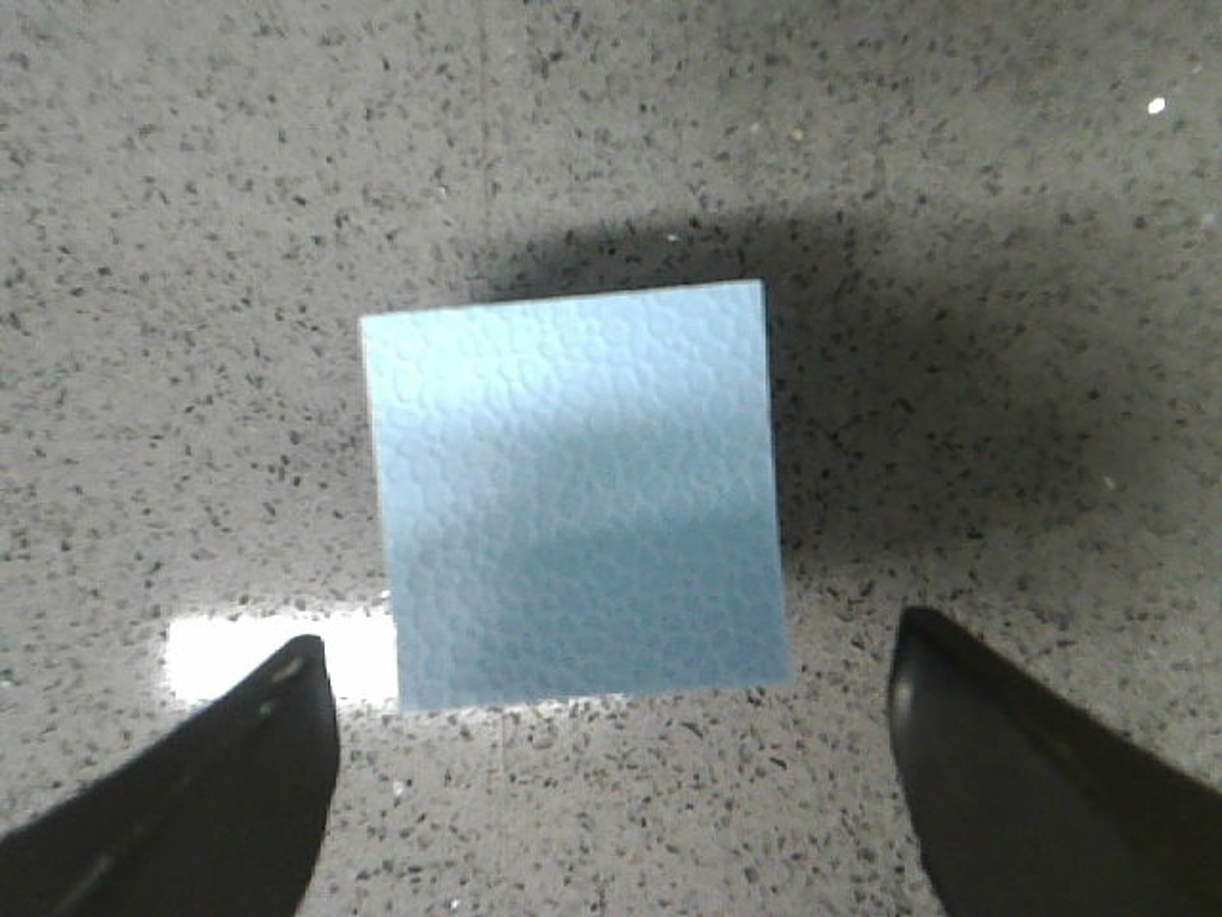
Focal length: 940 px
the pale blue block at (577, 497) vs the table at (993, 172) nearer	pale blue block
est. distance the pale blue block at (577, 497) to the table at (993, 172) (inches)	5
